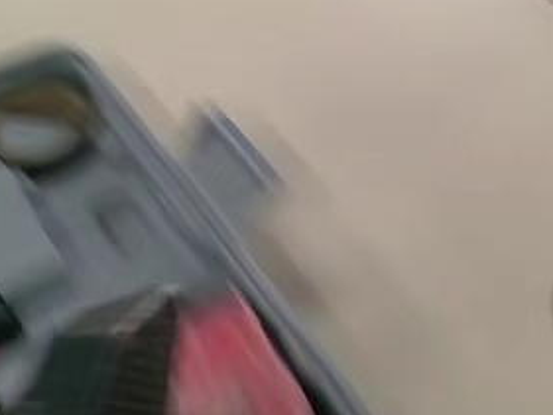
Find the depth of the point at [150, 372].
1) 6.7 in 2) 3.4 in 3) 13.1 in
2
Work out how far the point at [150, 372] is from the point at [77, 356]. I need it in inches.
0.5 in.
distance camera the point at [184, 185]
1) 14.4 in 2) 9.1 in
2
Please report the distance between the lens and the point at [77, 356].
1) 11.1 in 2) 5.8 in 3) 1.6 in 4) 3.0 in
4
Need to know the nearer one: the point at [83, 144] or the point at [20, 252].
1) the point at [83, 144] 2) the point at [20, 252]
2
